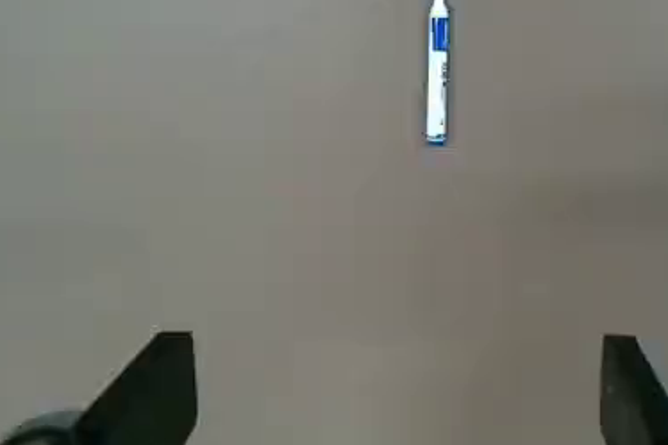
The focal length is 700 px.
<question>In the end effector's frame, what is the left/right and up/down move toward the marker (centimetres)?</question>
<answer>right 0.1 cm, up 8.3 cm</answer>
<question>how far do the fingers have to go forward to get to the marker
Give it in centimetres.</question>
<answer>43.5 cm</answer>
